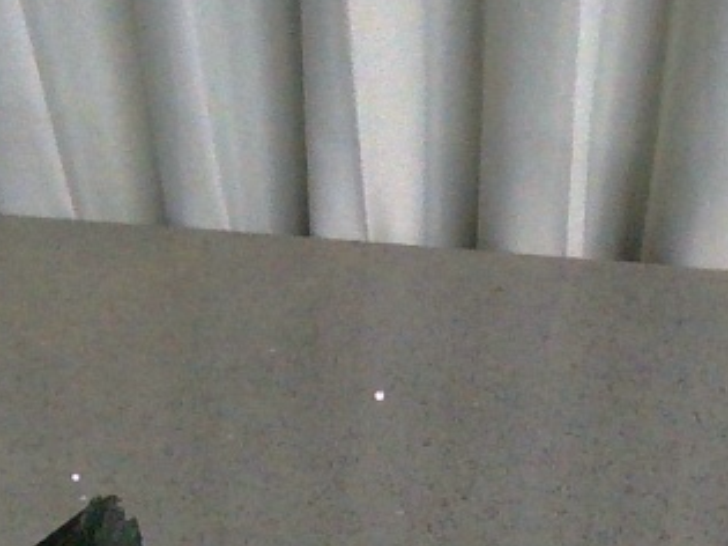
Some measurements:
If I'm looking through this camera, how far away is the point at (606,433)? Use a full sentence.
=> In this image, the depth of the point at (606,433) is roughly 19.7 inches.
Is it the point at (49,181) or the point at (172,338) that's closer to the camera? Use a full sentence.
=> Of the point at (49,181) and the point at (172,338), the shallower in depth is the point at (172,338).
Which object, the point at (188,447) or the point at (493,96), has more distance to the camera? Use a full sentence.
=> Of the pair the point at (188,447) and the point at (493,96), the one farther out is the point at (493,96).
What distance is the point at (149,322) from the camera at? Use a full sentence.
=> In camera coordinates, the point at (149,322) has a depth of 24.5 inches.
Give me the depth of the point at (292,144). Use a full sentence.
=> The depth at the point at (292,144) is 26.7 inches.
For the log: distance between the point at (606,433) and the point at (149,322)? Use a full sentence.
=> From the point at (606,433) to the point at (149,322) it is 12.1 inches.
